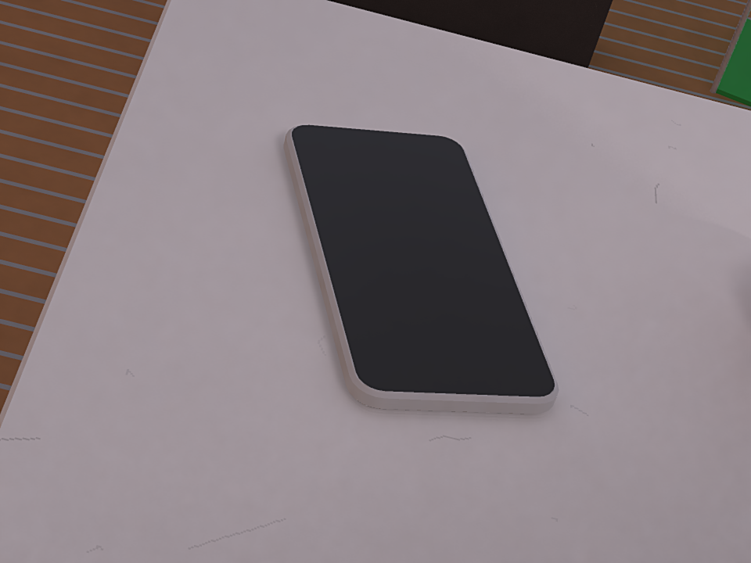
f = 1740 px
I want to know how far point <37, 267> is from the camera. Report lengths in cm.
189.0
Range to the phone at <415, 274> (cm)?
64.9
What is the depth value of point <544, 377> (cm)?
62.0
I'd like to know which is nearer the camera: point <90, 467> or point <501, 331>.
point <90, 467>
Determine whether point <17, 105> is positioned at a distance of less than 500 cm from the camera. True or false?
true
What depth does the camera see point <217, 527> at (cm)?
53.9
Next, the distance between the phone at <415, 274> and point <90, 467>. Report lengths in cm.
15.9
